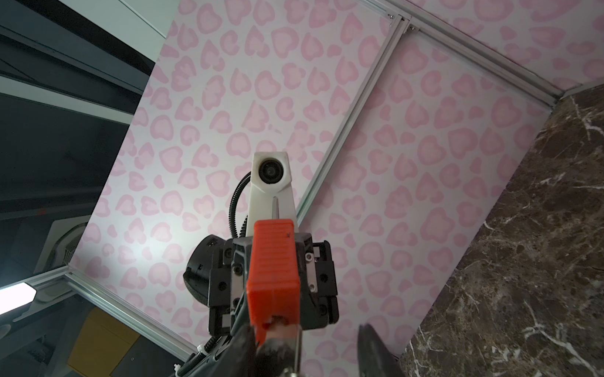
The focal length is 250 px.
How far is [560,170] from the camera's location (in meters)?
0.453

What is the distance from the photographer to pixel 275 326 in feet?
0.325

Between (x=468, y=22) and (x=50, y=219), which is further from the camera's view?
(x=50, y=219)

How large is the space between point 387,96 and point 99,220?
890 millimetres

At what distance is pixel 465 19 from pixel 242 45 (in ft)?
1.761

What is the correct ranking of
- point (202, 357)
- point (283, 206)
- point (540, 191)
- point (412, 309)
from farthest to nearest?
point (412, 309) > point (540, 191) > point (202, 357) > point (283, 206)

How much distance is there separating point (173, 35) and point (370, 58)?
1.772 feet

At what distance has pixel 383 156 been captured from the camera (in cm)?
66.4

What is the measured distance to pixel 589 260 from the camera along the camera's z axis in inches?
13.15

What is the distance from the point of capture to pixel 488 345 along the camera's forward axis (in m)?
0.407

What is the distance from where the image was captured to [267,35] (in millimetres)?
677

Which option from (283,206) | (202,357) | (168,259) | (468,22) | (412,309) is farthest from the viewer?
(168,259)

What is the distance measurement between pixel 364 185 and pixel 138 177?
0.651m

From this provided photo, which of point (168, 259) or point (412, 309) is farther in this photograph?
point (168, 259)

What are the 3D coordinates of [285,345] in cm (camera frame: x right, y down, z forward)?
(-0.7, 5.9, 9.8)

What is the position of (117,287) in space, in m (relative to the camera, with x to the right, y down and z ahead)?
(-0.556, 0.281, 0.747)

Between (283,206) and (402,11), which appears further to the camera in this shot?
(402,11)

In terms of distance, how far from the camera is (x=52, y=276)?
698 mm

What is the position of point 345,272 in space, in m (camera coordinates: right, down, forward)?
(0.123, 0.222, 0.689)

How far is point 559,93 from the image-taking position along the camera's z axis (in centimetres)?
57.1

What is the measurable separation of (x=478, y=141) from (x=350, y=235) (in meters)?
0.397

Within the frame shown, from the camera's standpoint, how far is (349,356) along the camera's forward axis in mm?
694

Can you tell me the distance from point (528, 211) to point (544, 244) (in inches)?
3.38
